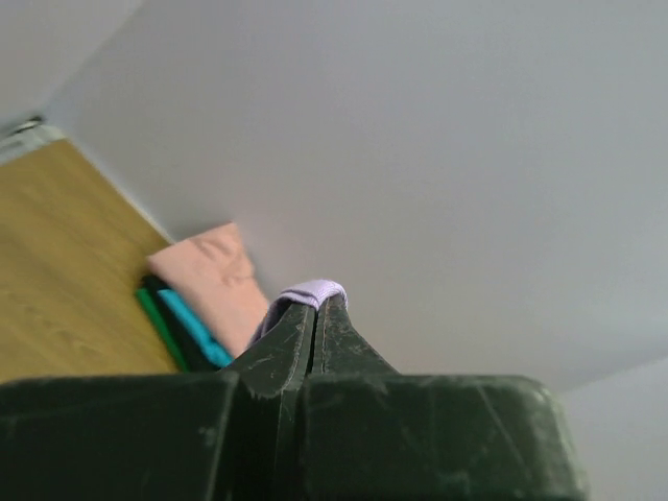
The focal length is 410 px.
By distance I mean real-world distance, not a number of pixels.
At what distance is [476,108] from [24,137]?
0.74 meters

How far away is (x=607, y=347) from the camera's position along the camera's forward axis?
911 mm

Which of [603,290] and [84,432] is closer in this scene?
[84,432]

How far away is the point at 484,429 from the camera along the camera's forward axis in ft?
0.10

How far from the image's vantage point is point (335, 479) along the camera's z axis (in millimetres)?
31

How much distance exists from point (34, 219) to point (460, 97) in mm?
678

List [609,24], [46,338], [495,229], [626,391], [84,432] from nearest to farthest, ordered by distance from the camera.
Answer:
[84,432], [46,338], [609,24], [495,229], [626,391]

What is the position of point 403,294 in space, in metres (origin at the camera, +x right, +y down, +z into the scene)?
(0.142, 0.082, 0.875)

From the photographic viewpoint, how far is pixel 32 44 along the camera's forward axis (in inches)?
19.64

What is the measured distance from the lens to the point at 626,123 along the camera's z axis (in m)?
0.65

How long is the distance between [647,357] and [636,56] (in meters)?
0.67

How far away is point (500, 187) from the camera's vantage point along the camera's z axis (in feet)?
2.38

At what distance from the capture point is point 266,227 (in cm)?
80.9

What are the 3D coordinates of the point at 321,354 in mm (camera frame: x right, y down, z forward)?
(-3, 21, 89)

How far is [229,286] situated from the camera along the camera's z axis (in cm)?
79.4

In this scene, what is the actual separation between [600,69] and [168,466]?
30.46 inches

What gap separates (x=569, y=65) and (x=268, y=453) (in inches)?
28.95

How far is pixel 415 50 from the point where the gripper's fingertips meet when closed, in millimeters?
585

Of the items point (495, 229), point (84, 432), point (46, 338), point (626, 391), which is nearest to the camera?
point (84, 432)

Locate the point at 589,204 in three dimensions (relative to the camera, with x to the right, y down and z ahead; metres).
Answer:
(0.455, -0.094, 0.730)

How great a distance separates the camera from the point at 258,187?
0.77 meters

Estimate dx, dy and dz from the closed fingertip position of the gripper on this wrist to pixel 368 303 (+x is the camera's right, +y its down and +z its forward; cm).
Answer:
(7.6, 8.6, 74.6)

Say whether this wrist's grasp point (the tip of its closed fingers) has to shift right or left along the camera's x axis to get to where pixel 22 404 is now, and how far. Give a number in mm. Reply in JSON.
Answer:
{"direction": "left", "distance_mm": 20}

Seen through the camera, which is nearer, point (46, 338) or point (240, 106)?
point (46, 338)

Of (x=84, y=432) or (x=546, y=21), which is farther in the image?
(x=546, y=21)

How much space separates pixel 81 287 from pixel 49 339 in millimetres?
100

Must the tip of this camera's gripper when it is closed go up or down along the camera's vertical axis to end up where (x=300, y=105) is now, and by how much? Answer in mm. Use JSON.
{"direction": "up", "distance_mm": 266}
